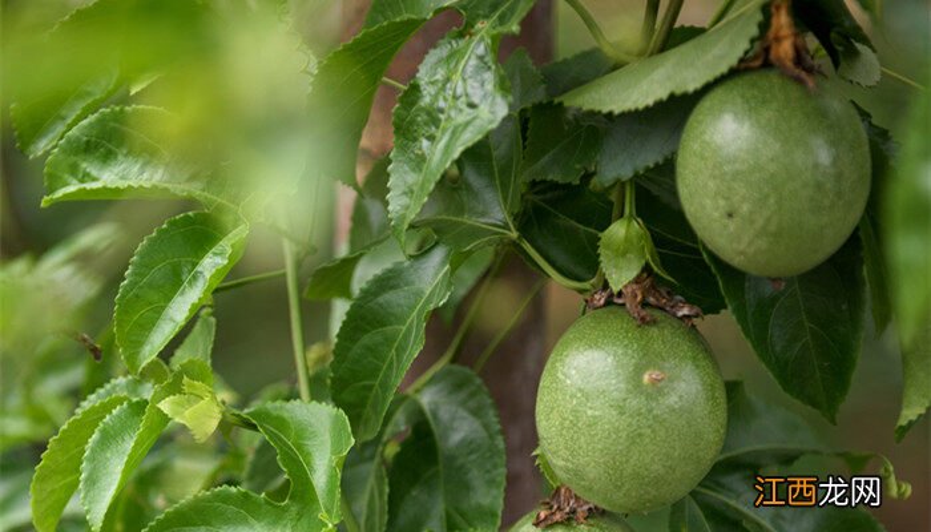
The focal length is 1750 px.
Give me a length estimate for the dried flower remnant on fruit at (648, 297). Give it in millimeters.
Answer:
36 millimeters
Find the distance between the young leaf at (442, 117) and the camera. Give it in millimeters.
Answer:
551 millimeters
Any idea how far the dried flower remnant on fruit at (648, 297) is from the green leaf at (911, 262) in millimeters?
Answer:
156 millimeters
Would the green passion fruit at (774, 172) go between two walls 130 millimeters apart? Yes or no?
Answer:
yes
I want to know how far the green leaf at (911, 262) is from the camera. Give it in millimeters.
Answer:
421 millimeters
